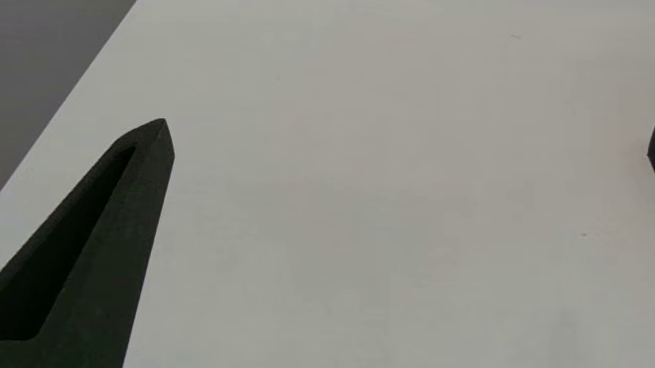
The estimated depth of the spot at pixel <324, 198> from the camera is 41.8 centimetres.
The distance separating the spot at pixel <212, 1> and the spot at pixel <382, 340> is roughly 39.9 centimetres.
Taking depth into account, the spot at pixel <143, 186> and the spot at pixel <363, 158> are 34.6 centimetres apart.
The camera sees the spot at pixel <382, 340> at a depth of 34.0 centimetres.
